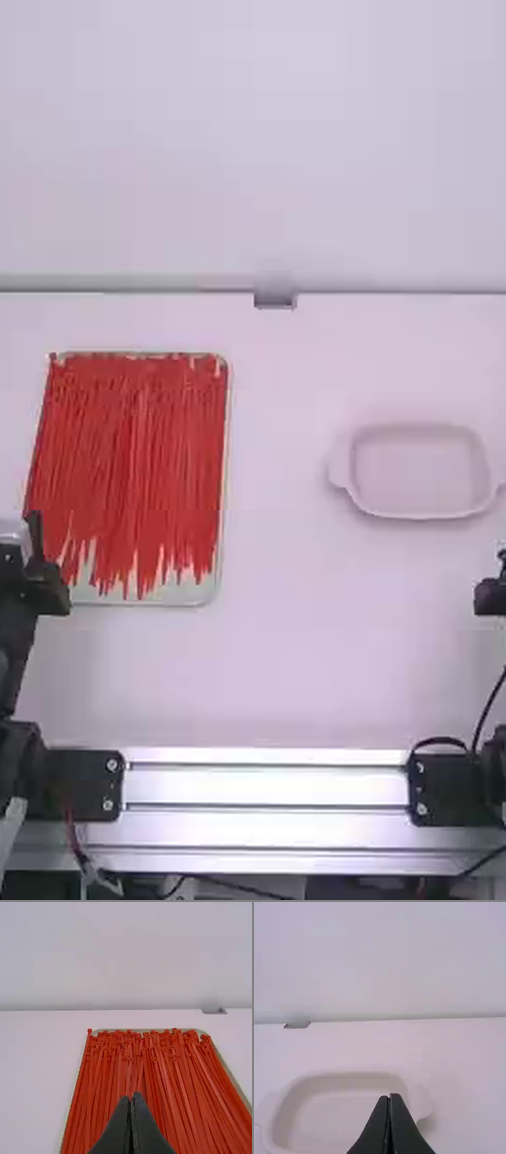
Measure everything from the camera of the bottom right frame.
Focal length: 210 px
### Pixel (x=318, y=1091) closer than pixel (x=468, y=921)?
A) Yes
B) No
A

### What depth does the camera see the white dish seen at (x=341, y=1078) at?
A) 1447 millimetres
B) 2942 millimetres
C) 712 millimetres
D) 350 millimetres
D

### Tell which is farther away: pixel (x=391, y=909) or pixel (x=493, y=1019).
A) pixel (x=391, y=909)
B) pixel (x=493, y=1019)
B

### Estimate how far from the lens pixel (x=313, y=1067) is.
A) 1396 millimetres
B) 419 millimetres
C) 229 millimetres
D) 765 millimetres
B

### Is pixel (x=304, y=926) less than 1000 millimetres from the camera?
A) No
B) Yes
B

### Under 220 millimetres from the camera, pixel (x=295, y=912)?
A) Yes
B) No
B

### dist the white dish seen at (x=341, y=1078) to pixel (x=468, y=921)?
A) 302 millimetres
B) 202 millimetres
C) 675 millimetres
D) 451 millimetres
D

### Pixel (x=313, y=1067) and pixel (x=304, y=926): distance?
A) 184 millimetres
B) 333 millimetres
B

